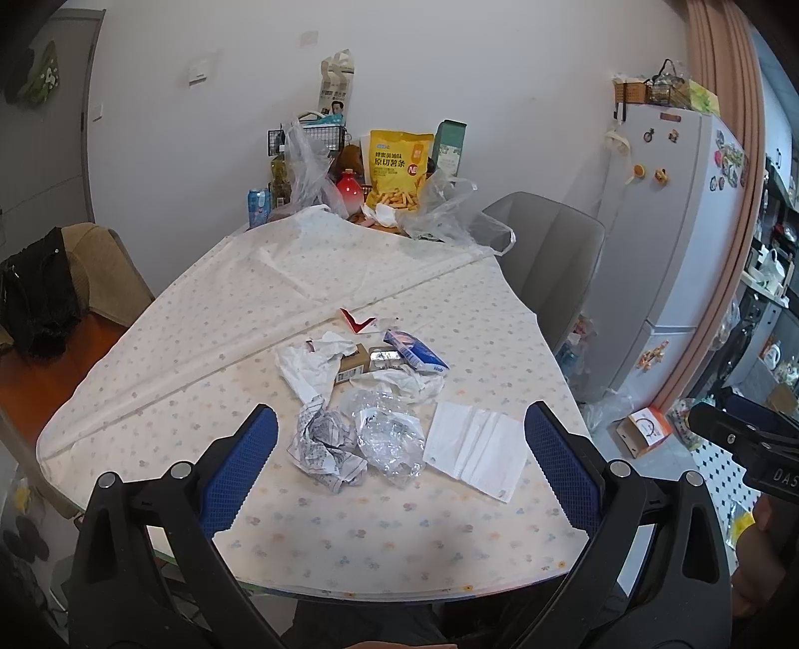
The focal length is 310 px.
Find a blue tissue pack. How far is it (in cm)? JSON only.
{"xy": [409, 345], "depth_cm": 34.9}
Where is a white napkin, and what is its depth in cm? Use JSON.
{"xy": [478, 447], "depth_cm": 27.2}
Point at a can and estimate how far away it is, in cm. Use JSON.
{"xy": [259, 199], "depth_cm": 71.6}
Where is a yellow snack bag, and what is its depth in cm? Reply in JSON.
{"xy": [398, 156], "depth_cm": 84.8}
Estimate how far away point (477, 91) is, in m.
0.903
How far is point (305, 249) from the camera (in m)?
0.623
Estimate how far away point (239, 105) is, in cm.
87.0
